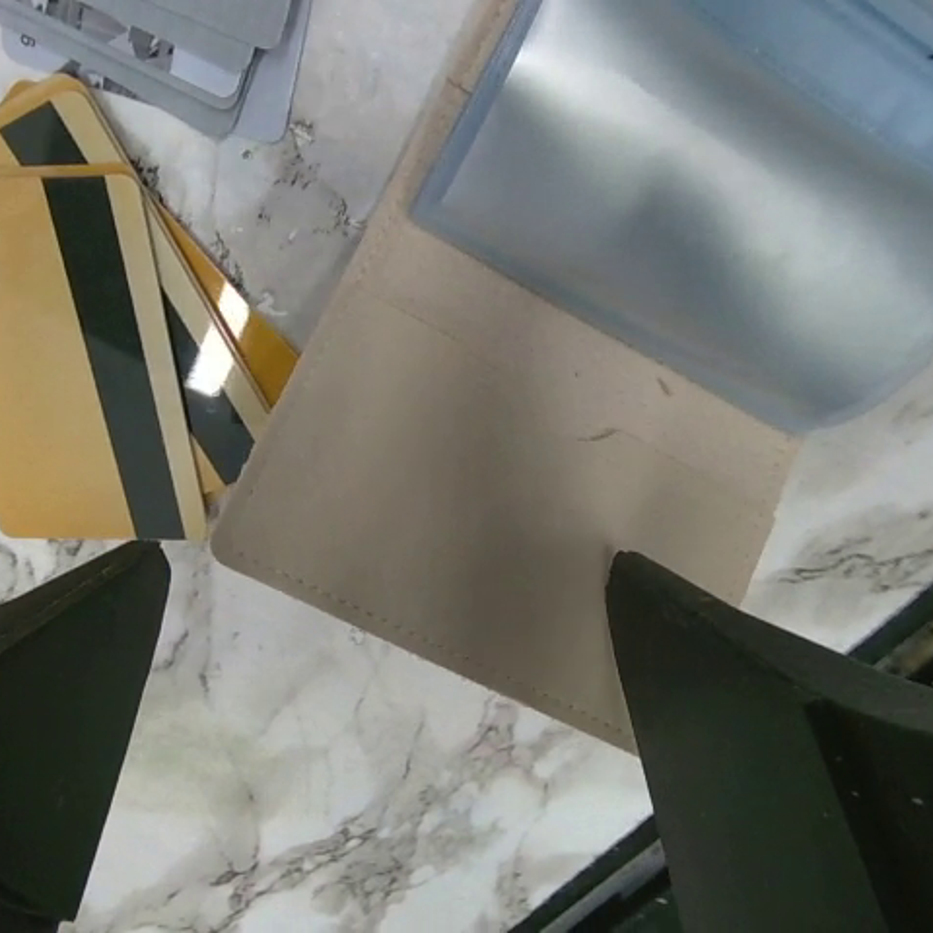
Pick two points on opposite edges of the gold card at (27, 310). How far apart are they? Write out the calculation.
Physical size ≈ 8.5 cm
Opposite edges: (1, 175), (72, 537)
Apparent size = √((72 - 1)² + (537 - 175)²) = 369 px
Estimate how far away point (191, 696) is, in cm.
22.6
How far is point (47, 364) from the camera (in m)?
0.17
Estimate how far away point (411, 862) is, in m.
0.26
